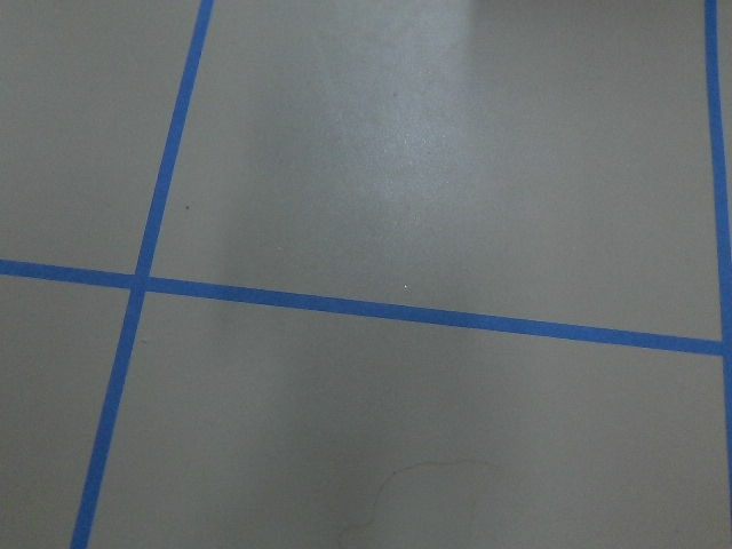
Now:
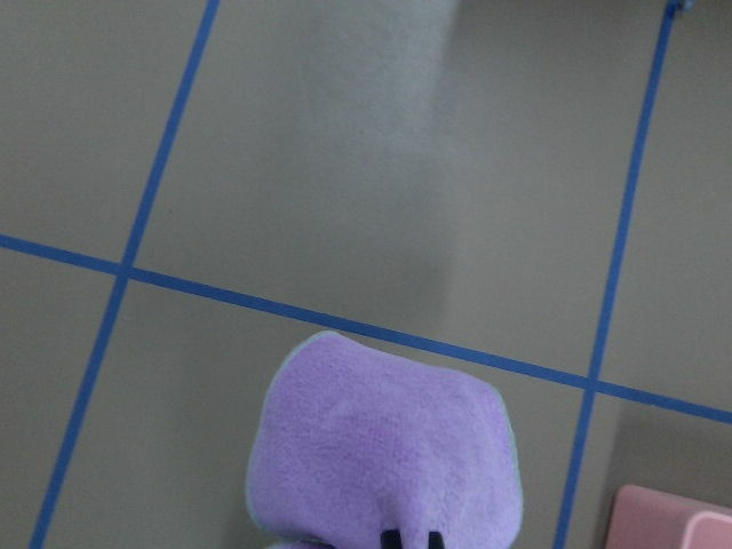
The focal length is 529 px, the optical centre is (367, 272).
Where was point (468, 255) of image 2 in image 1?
[543, 213]
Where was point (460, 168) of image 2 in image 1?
[515, 118]
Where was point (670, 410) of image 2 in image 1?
out of view
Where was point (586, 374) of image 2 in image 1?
[720, 338]
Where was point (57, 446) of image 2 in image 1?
[72, 509]
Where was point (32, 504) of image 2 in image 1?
out of view
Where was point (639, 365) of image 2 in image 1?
out of view
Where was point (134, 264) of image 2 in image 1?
[150, 273]
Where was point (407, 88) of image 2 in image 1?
[439, 42]
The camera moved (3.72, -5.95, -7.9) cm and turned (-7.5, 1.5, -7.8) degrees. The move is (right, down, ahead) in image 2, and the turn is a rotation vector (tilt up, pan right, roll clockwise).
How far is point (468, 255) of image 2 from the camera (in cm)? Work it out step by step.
In image 1: (543, 213)
Lens distortion: small
With the camera's turn undone = (543, 213) rotated by (7.5, -1.5, 7.8) degrees = (542, 167)
Parallax in y = 167 − 255 = -88 px
Pixels from centre = 167 − 272 = -105 px
Depth = (focal length × move down − pixels from centre × move ahead) / parallax = (529 × (-5.95) − (-105) × (-7.9)) / (-88) = (-3147.55 − 829.5) / (-88) = -3977.05 / (-88) = 45.2 cm
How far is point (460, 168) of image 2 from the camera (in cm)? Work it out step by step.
In image 1: (515, 118)
Lens distortion: small
With the camera's turn undone = (515, 118) rotated by (7.5, -1.5, 7.8) degrees = (532, 63)
Parallax in y = 63 − 168 = -105 px
Pixels from centre = 63 − 272 = -209 px
Depth = (focal length × move down − pixels from centre × move ahead) / parallax = (529 × (-5.95) − (-209) × (-7.9)) / (-105) = (-3147.55 − 1651.1) / (-105) = -4798.65 / (-105) = 45.7 cm
